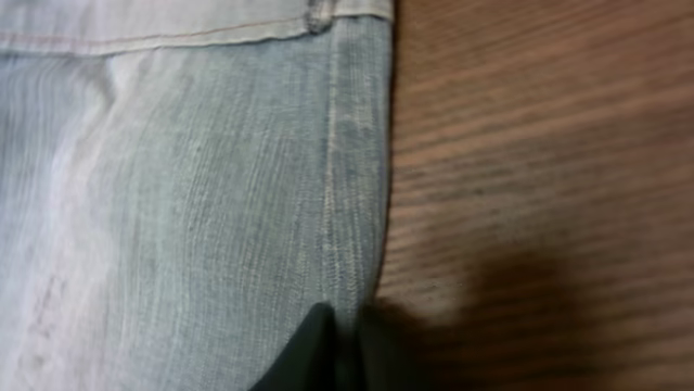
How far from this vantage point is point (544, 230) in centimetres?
9.1

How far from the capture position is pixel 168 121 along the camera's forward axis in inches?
5.36

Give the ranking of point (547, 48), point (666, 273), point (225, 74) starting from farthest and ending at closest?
point (225, 74) > point (547, 48) > point (666, 273)

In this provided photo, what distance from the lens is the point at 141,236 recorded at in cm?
12.7

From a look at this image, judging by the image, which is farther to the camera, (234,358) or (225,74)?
(225,74)

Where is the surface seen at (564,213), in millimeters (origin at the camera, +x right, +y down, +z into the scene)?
(57, 5, 91)

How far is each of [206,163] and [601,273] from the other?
12.3 cm

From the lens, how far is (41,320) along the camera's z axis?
5.48 inches

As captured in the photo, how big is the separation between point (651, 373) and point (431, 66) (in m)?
0.10

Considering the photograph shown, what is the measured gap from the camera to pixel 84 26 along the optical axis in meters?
0.17

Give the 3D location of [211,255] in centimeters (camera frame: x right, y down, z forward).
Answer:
(-4.4, 2.1, 11.7)

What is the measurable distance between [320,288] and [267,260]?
0.02m

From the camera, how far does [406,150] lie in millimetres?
109

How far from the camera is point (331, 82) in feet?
0.39

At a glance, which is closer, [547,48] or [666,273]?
[666,273]

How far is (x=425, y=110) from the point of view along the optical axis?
0.360 feet

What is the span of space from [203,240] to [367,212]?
0.06 meters
